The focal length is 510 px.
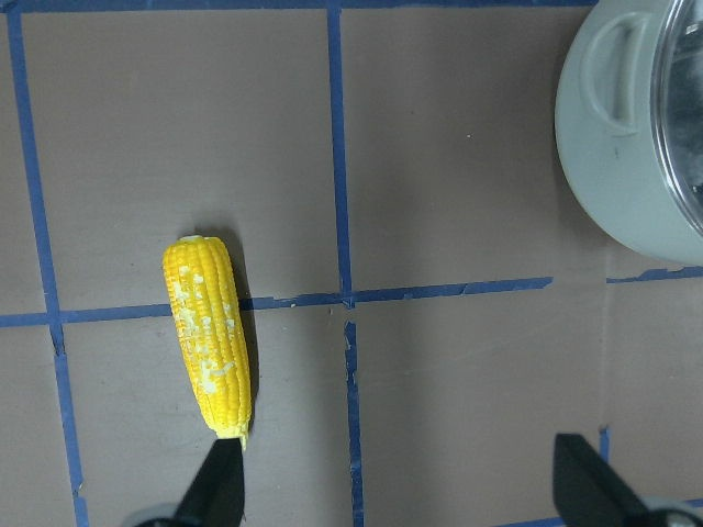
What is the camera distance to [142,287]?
420mm

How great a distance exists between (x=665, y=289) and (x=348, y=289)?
296 mm

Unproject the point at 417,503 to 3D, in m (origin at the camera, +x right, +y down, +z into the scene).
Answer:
(0.058, 0.226, 0.477)

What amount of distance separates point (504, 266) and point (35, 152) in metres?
0.40

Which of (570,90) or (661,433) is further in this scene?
(661,433)

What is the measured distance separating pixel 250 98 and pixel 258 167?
5.5cm

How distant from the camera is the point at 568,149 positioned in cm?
40.2

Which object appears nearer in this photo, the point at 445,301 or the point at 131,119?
the point at 131,119

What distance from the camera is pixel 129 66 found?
0.39m

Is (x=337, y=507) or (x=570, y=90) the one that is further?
(x=337, y=507)

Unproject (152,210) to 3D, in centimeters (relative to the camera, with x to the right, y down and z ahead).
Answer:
(-16.5, -4.2, 41.1)

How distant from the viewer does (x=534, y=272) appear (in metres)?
0.46

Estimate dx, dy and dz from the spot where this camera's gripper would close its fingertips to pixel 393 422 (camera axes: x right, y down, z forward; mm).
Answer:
(22, 87, 301)

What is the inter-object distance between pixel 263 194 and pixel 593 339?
1.075 feet

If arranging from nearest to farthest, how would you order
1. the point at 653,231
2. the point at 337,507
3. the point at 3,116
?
the point at 653,231 < the point at 3,116 < the point at 337,507

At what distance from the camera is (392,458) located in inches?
18.38

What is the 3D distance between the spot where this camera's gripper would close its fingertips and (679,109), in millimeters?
284

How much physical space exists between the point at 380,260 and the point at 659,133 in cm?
22.3

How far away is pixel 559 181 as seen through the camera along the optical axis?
17.52 inches

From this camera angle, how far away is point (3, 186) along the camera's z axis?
395 millimetres

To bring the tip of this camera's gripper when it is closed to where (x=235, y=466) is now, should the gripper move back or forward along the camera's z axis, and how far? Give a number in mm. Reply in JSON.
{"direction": "back", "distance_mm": 23}

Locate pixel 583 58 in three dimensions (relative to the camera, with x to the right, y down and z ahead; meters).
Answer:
(0.150, -0.134, 0.334)

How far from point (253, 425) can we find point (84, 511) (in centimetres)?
16.4

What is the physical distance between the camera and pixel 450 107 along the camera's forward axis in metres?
0.42

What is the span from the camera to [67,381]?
0.42 metres

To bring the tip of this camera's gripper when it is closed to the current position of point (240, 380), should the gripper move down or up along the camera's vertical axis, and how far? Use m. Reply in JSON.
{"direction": "down", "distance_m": 0.035}

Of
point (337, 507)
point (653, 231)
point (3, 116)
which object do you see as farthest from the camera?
point (337, 507)
